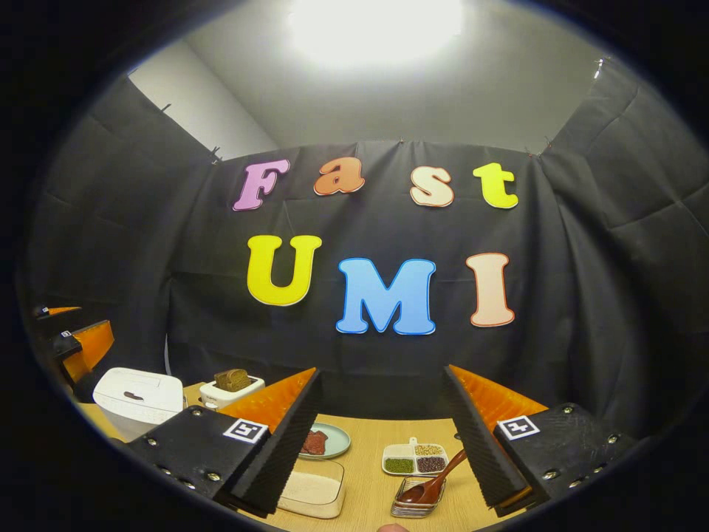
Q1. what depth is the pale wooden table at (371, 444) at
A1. Depth: 46.8 centimetres.

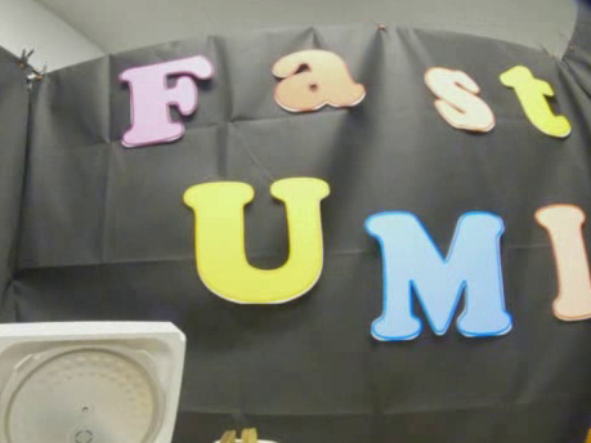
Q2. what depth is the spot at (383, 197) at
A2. Depth: 101.1 centimetres.

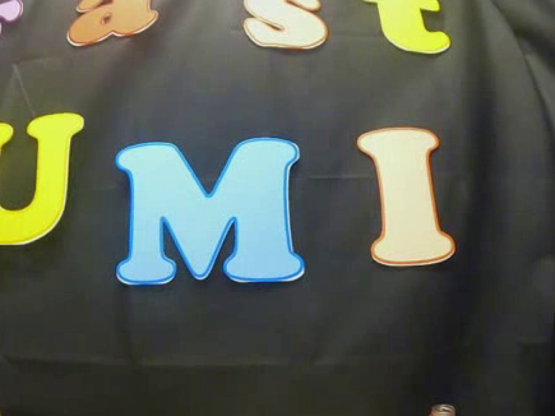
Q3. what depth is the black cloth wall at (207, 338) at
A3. Depth: 67.8 centimetres.

